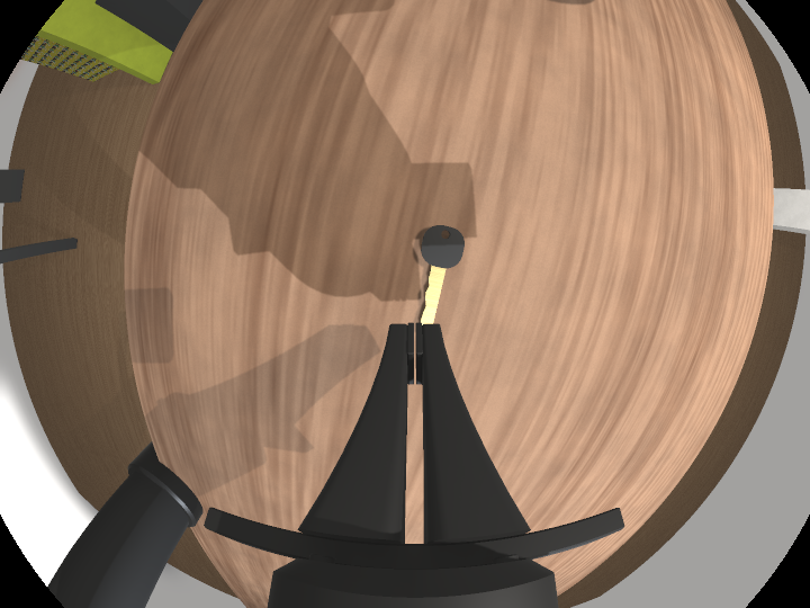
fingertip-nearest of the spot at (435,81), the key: The key
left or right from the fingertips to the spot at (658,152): Right
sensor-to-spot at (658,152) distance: 0.108 meters
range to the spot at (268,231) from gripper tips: 0.084 meters
